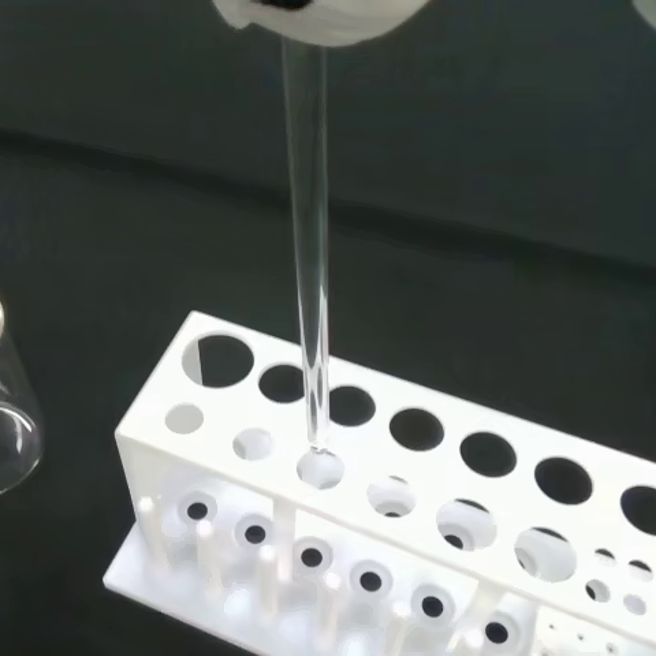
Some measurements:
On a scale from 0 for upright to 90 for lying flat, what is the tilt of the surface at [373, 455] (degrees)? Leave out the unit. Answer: 90
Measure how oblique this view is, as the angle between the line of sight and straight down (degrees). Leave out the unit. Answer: 39
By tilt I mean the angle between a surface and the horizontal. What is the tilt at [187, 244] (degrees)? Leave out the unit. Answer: 0
